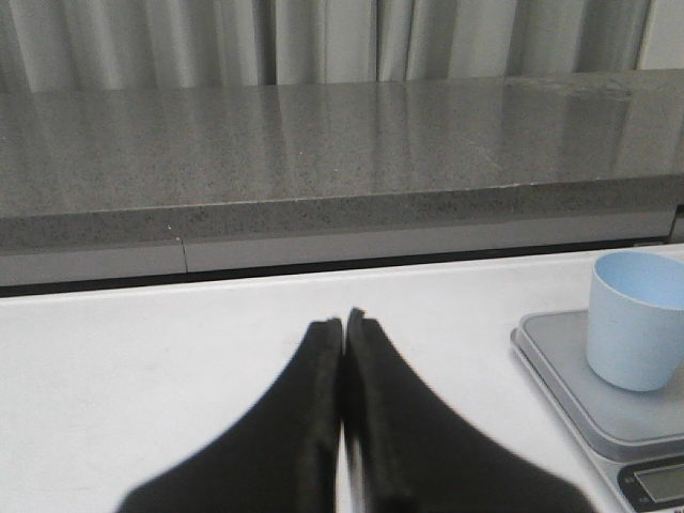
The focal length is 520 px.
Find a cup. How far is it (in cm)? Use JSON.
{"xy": [635, 331], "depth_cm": 35.2}
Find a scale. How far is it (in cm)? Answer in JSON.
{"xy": [631, 432], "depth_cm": 35.1}
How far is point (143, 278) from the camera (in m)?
0.593
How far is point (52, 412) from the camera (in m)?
0.423
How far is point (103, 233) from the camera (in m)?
0.551
